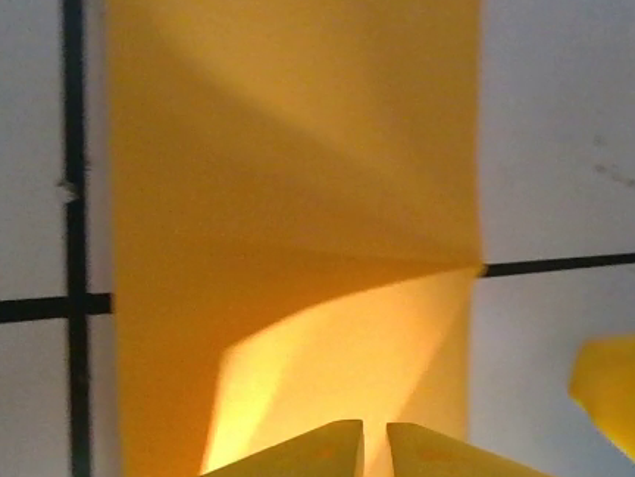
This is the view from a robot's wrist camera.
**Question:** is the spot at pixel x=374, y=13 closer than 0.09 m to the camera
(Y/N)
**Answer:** N

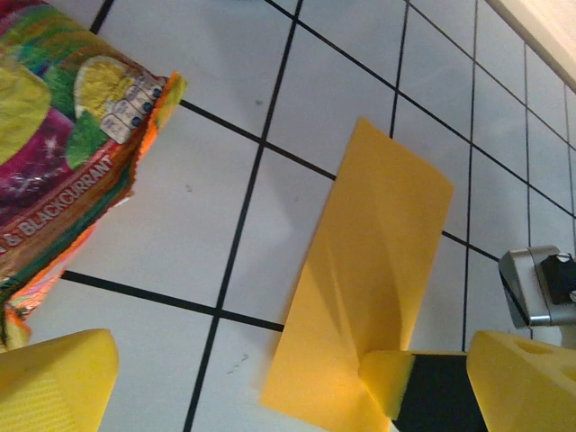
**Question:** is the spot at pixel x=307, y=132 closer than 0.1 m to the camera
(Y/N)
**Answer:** N

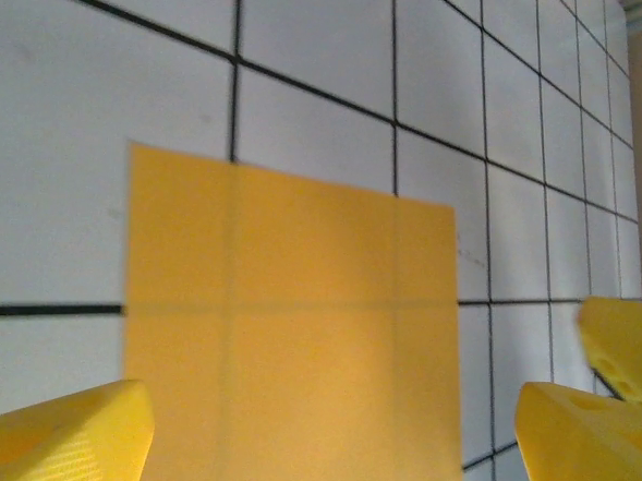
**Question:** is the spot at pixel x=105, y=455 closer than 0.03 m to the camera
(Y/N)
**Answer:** N

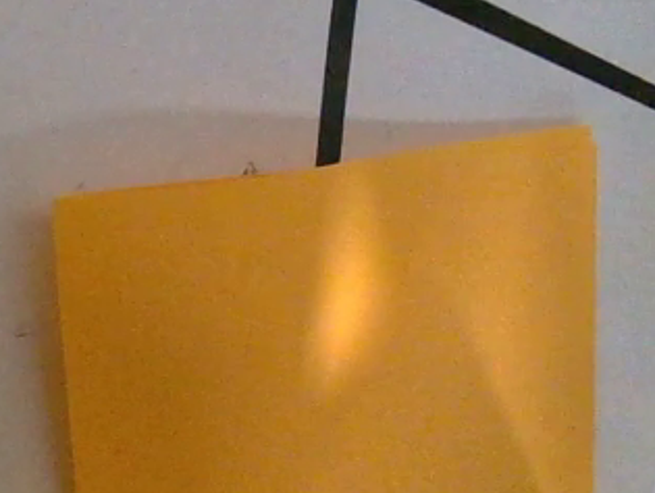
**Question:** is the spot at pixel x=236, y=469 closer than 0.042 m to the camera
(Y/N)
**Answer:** N

